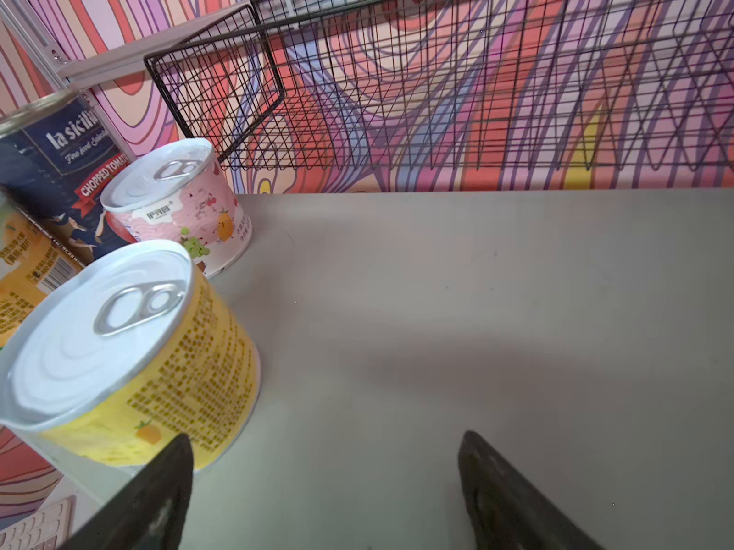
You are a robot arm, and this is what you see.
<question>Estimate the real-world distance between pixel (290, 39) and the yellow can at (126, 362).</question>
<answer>392 mm</answer>
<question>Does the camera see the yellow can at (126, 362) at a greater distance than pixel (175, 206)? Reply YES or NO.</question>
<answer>NO</answer>
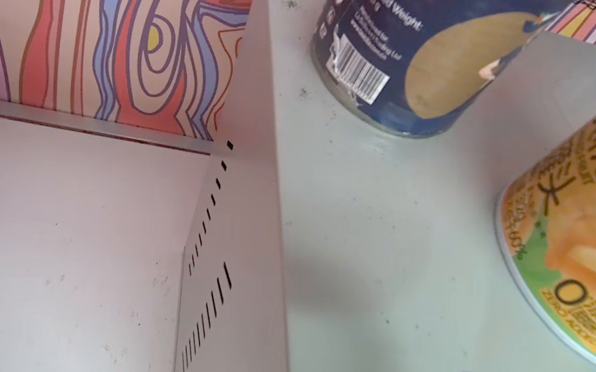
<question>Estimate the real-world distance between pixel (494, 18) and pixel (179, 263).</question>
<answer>420 mm</answer>
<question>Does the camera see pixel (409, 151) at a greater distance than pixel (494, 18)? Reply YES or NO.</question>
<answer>YES</answer>
